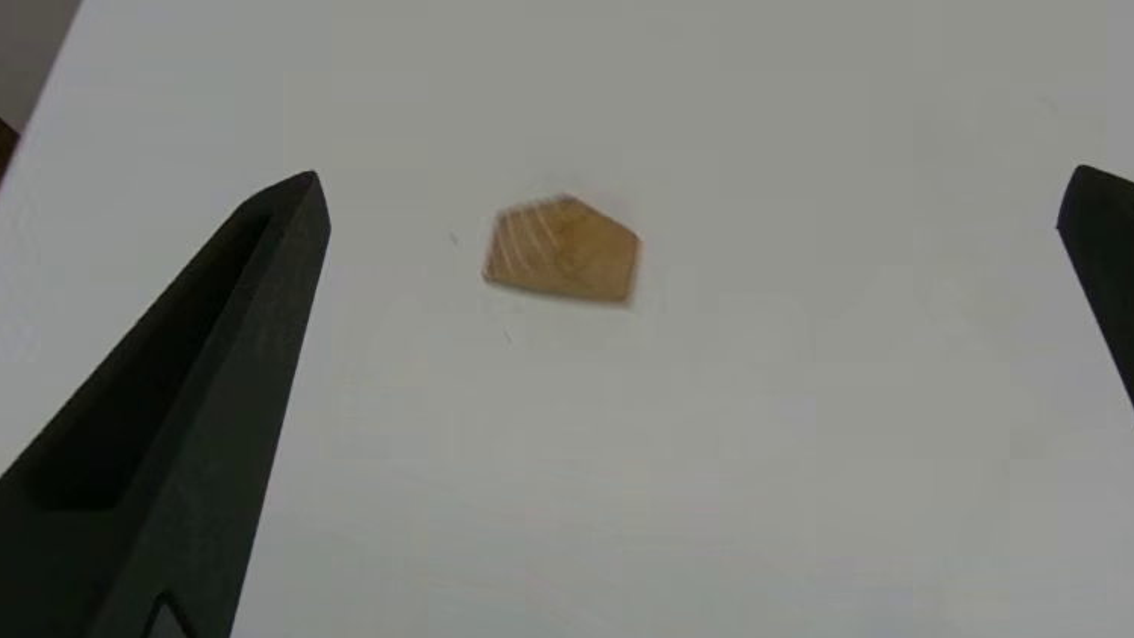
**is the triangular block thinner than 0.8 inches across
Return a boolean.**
False

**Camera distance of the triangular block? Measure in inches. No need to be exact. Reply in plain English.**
The range from the camera to the triangular block is 12 inches.

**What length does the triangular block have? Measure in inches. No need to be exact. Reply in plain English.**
The true length of the triangular block, not its pixel size, is 2 inches.

